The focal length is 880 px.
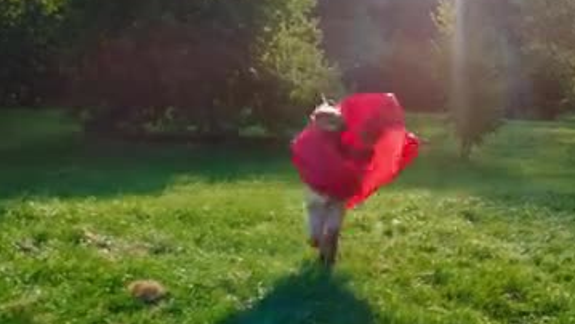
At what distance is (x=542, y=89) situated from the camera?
37117 millimetres

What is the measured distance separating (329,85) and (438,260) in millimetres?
14449

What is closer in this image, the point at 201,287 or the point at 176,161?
the point at 201,287

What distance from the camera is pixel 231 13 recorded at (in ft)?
64.5

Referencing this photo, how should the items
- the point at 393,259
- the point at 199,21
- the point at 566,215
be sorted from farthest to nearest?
the point at 199,21
the point at 566,215
the point at 393,259

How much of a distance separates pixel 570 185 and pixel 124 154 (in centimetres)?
949

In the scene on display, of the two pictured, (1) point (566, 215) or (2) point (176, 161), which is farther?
(2) point (176, 161)

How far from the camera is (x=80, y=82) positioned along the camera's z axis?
2083 centimetres

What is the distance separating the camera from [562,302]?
6.13 meters

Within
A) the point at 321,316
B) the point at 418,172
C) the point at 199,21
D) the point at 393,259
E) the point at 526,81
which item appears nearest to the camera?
the point at 321,316

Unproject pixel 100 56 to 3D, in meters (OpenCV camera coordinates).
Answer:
(-4.29, -2.41, 20.34)

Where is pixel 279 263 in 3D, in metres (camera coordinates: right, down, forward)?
(-0.06, 0.79, 6.85)

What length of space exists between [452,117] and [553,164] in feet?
7.40

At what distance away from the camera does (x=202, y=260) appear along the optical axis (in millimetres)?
6917

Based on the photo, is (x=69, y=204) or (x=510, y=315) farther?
(x=69, y=204)

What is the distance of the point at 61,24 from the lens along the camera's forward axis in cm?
2135

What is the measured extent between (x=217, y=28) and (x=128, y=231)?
40.3 ft

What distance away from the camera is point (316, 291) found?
20.0ft

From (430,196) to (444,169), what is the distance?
4950 millimetres

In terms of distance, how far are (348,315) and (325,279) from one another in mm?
660

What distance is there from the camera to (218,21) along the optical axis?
64.7 feet

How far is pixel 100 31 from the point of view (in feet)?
65.9

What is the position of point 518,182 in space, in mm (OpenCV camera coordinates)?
(3558, 310, 13433)
